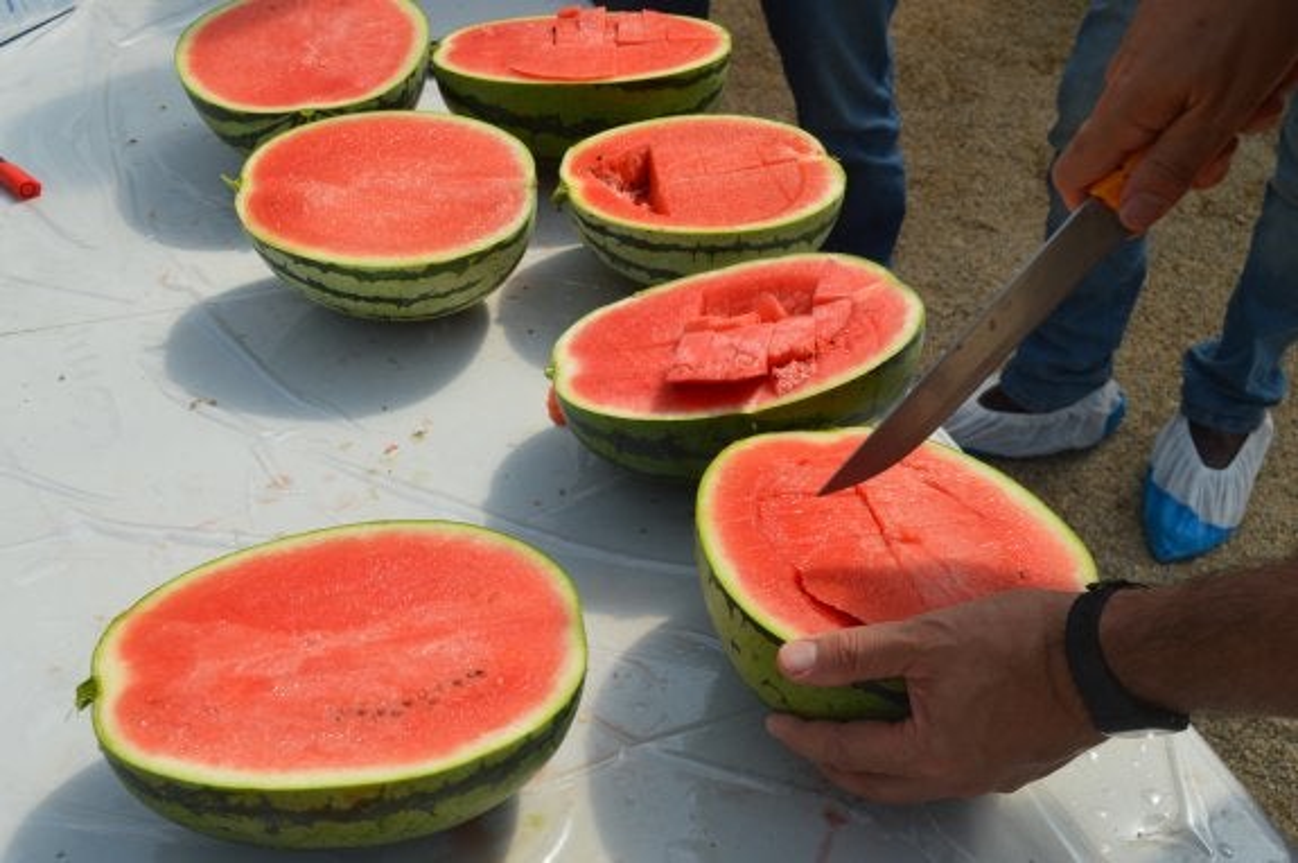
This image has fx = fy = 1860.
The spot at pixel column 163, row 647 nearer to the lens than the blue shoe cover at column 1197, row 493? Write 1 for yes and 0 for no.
1
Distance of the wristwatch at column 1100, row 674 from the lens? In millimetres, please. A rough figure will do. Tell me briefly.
Roughly 966 mm from the viewpoint.
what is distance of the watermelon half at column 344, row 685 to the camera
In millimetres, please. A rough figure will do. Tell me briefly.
1006 mm from the camera.
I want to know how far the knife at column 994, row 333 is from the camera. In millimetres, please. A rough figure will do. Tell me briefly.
Estimated at 1084 mm.
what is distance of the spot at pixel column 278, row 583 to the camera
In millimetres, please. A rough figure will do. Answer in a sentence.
That's 1069 mm.
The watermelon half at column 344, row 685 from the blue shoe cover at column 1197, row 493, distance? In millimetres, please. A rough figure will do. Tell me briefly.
Estimated: 1173 mm.
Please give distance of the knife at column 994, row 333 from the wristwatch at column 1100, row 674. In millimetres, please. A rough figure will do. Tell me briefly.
roughly 220 mm
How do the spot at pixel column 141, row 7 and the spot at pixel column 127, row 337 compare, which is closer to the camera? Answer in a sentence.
I'd say the spot at pixel column 127, row 337.
